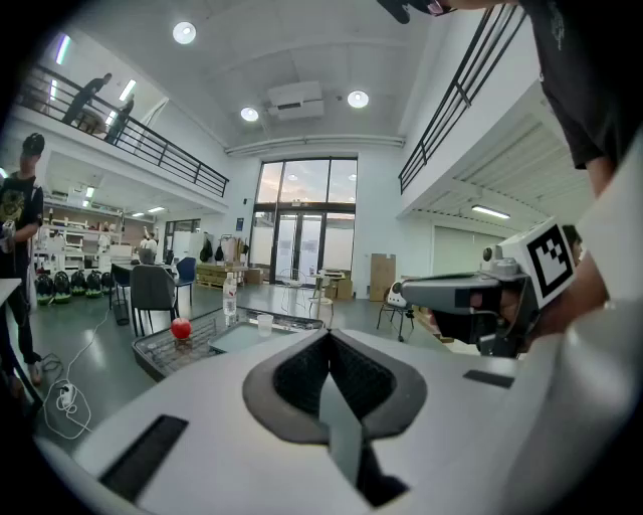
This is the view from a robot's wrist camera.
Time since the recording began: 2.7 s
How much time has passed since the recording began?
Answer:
2.7 seconds have passed since the recording began.
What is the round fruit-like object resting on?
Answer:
It is resting on the dark-rimmed tray or table surface.
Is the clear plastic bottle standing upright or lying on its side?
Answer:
Standing upright
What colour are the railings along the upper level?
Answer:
The railings are black.
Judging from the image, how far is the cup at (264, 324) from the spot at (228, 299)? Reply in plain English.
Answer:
About 0.9 feet, straight-line.
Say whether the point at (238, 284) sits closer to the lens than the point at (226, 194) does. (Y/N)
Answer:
Y
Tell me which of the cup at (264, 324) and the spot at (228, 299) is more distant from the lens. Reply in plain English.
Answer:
Farther: the spot at (228, 299)
